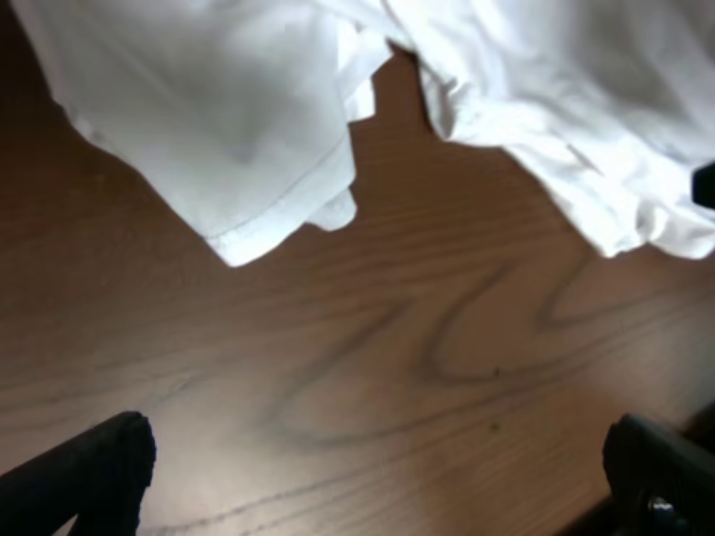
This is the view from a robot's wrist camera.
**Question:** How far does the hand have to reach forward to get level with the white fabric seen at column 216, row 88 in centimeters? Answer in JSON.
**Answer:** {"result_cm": 14.7}

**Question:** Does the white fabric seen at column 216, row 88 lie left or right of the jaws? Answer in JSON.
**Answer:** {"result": "left"}

